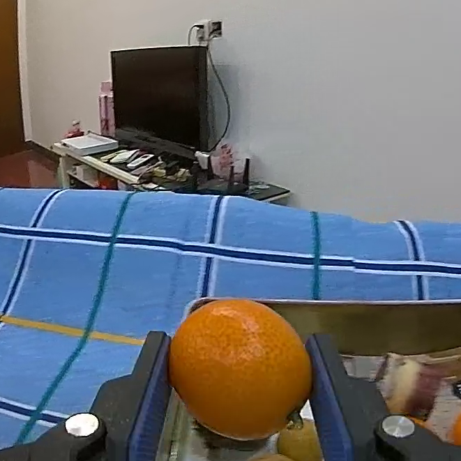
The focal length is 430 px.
For the blue checked cloth at (x=267, y=248) versus the orange at (x=240, y=368) in the camera frame, the vertical direction is up.
Camera depth of the orange at (x=240, y=368) relative to the blue checked cloth at (x=267, y=248): closer.
